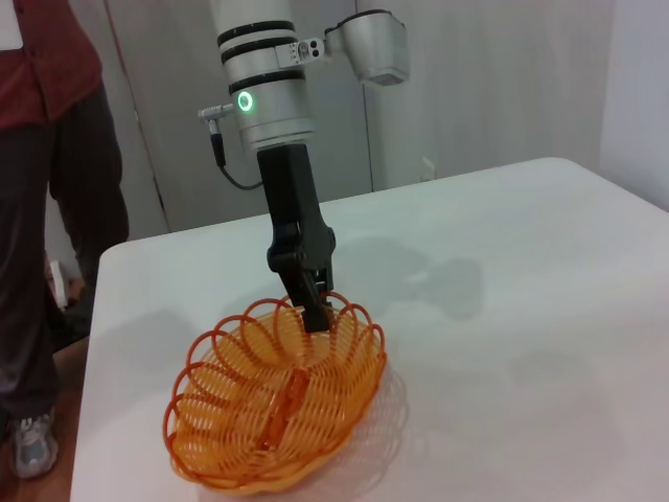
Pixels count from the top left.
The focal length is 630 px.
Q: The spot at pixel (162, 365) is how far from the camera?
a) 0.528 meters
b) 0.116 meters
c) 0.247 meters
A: a)
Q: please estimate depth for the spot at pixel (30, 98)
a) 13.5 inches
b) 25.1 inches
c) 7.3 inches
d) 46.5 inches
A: d)
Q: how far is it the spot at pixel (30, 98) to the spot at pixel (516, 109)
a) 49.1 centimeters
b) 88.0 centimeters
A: b)
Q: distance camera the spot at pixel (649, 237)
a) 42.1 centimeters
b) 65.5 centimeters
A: b)
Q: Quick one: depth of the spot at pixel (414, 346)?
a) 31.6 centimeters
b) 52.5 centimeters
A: b)
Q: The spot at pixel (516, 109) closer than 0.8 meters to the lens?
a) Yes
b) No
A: b)
